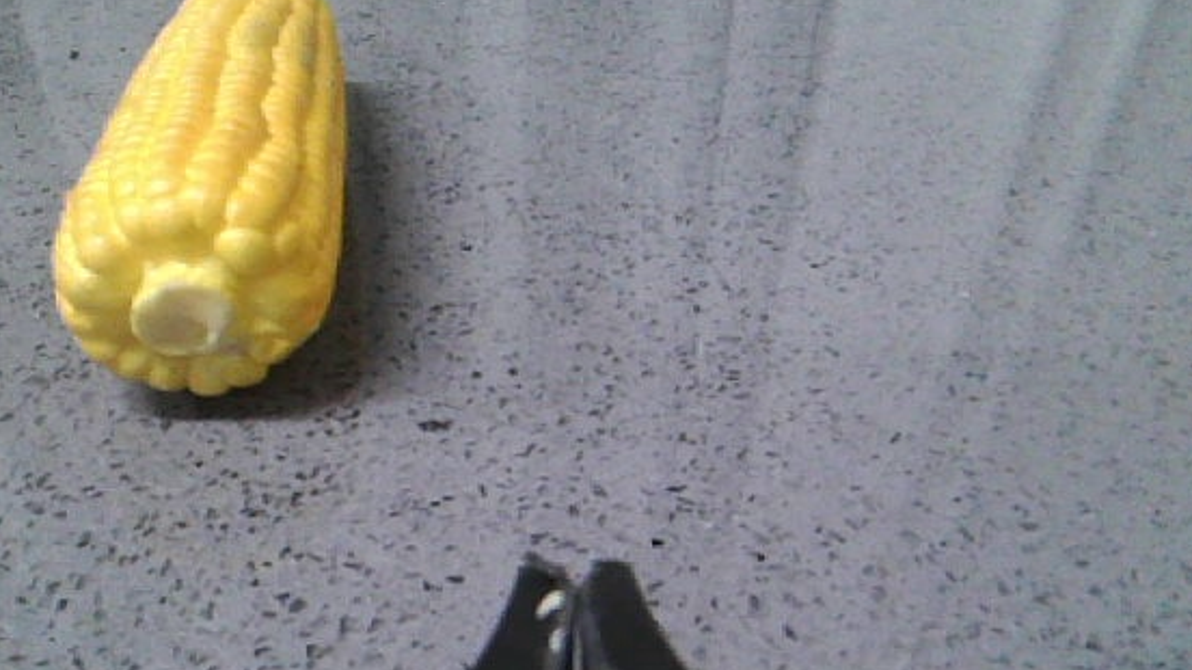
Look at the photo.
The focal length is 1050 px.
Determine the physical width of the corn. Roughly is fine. 0.05 m or so.
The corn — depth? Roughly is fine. I'd estimate 0.19 m.
